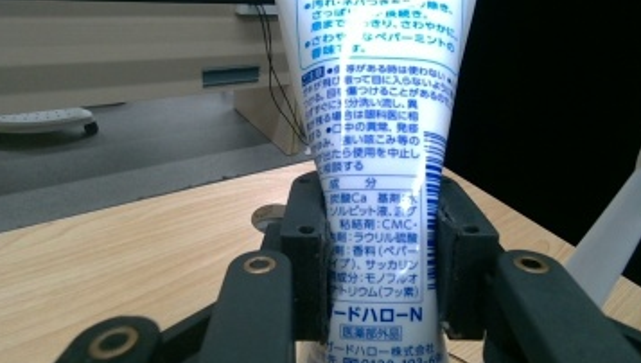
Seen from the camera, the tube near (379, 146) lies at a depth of 8.3 cm.
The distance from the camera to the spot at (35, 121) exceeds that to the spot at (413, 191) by 136.3 cm.
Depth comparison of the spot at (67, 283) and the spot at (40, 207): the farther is the spot at (40, 207).
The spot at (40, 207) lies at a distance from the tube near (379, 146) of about 141.4 cm.
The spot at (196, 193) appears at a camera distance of 40.6 cm.
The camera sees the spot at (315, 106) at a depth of 8.9 cm.
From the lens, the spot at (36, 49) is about 102.7 cm away.
